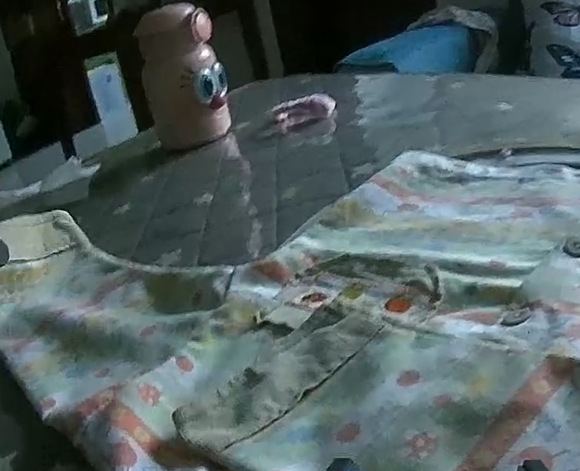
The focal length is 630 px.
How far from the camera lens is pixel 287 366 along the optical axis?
0.883 feet

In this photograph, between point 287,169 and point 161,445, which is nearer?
point 161,445

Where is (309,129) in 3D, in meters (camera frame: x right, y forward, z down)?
(0.017, 0.647, -0.109)

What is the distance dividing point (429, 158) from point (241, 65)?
2863 mm

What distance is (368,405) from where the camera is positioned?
22.9 cm

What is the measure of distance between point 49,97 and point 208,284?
496.2cm

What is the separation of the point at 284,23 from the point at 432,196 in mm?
2731

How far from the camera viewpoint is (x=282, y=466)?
0.698 feet

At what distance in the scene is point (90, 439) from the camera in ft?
0.851

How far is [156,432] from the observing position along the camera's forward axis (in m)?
0.256

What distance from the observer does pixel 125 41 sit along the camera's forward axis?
136.17 inches

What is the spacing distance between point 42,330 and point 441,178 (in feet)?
0.967

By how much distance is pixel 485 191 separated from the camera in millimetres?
416

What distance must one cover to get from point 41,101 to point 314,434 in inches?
205.53

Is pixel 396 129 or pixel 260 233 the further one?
pixel 396 129

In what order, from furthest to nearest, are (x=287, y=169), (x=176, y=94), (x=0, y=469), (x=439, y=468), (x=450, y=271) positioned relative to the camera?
(x=176, y=94) > (x=287, y=169) > (x=450, y=271) > (x=0, y=469) > (x=439, y=468)

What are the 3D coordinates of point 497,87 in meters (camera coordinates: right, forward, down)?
(0.216, 0.642, -0.163)

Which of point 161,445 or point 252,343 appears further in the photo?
point 252,343

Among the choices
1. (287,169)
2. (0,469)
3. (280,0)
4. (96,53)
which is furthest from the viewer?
(96,53)

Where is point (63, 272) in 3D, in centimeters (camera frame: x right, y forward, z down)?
(-17.6, 46.6, 2.3)

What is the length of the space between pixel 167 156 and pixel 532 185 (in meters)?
0.423

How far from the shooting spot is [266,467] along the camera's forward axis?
21.5cm

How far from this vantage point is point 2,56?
475.5cm
